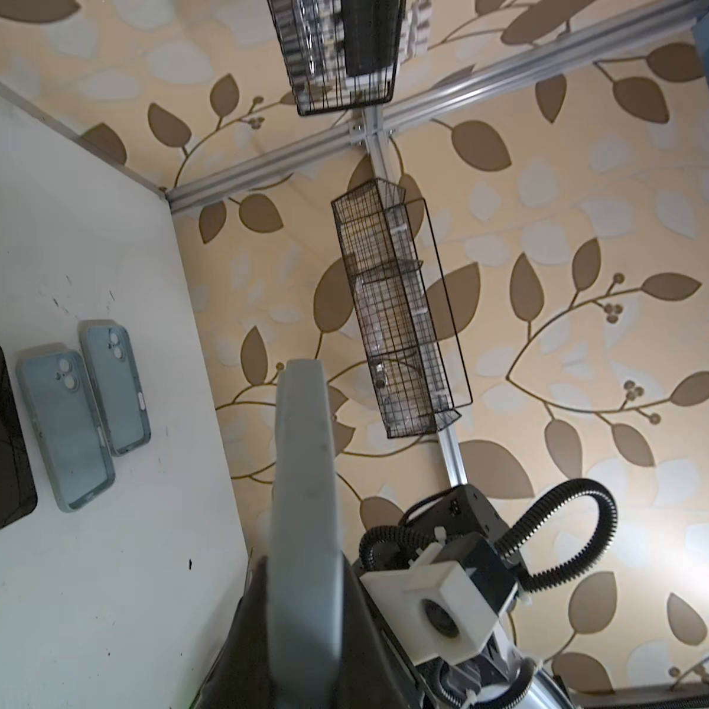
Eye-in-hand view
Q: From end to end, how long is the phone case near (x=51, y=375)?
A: 5.9 in.
